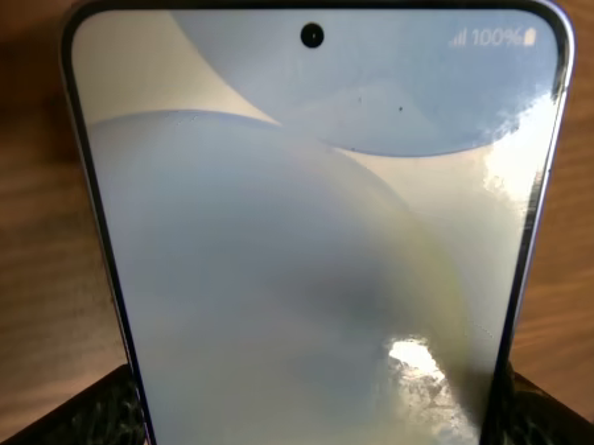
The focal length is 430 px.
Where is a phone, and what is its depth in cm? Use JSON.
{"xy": [317, 137], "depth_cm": 6.6}
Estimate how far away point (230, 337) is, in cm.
8.0
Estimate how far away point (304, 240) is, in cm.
7.3
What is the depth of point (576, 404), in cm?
36.7
